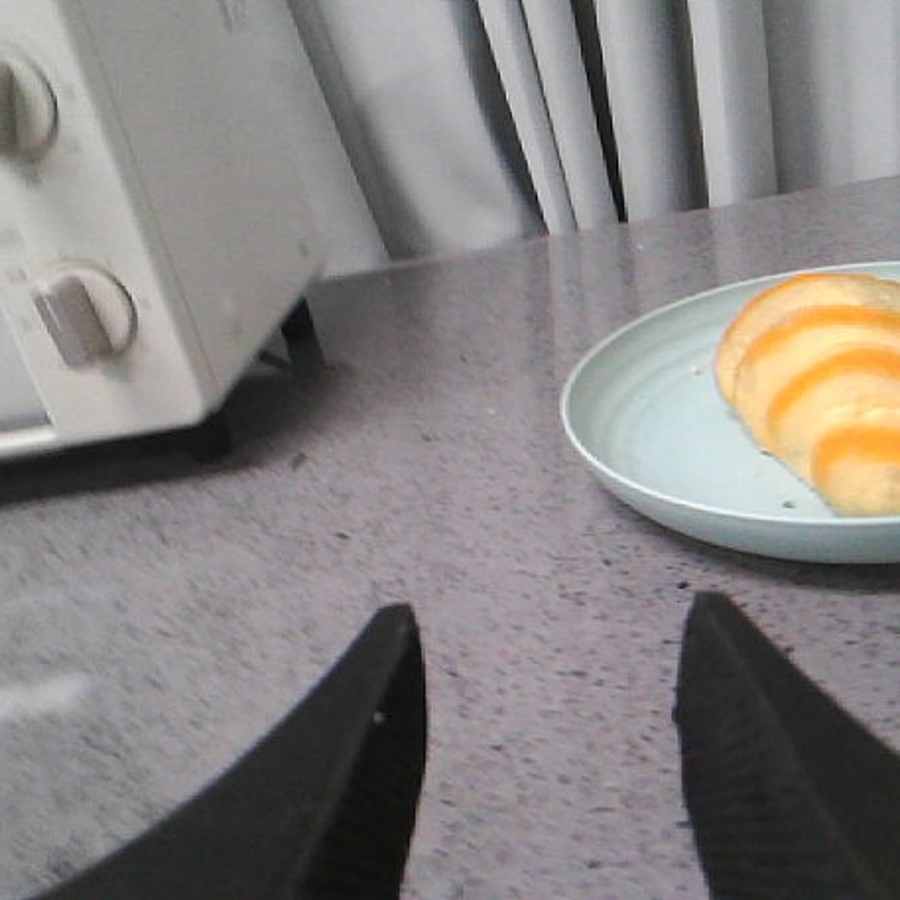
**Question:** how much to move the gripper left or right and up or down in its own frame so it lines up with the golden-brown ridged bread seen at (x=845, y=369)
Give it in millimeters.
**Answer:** Right by 88 mm; down by 20 mm

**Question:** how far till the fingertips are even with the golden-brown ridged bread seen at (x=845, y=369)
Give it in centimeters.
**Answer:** 17.5 cm

